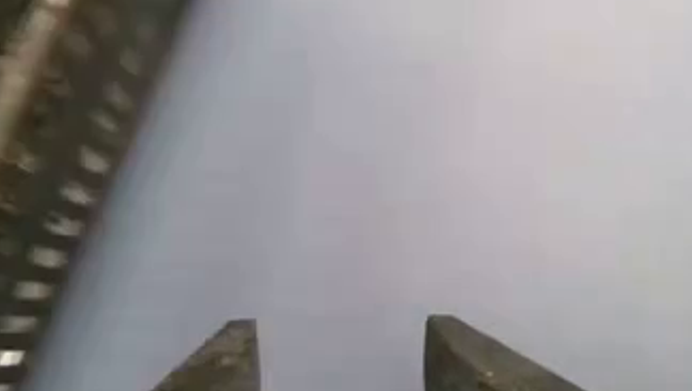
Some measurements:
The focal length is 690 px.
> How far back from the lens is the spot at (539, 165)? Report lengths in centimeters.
13.3 cm.
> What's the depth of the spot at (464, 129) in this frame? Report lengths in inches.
Somewhere near 5.4 in.
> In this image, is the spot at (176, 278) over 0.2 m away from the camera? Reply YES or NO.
NO.
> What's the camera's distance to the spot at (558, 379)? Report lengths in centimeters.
Maybe 8.2 cm.
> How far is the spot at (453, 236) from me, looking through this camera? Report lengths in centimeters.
Approximately 13.2 cm.
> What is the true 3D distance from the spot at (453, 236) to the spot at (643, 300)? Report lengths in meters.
Roughly 0.034 m in a straight line.
